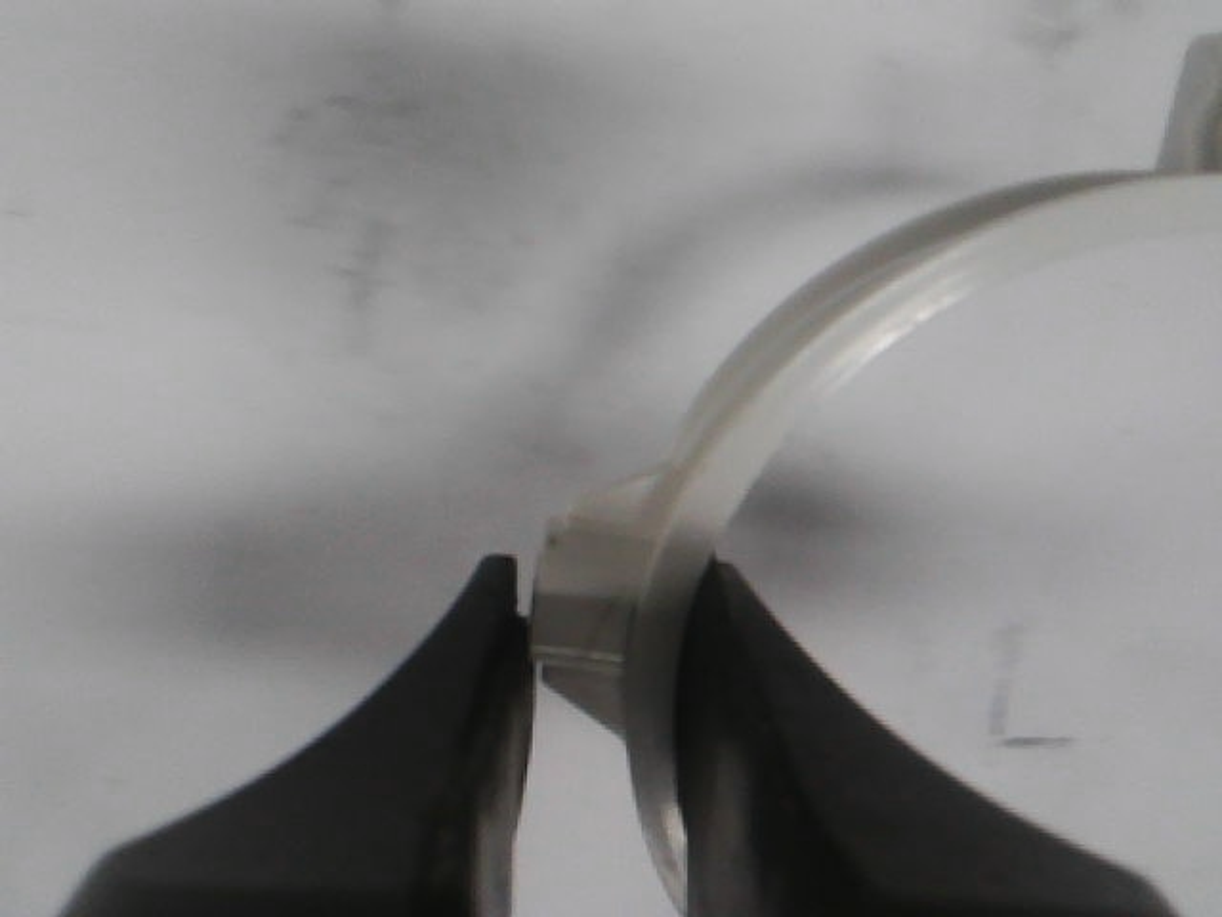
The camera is 16.1 centimetres above the table.
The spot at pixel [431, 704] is 8.3 centimetres above the table.
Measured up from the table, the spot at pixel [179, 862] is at 10.6 centimetres.
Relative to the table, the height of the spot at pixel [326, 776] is 9.4 centimetres.
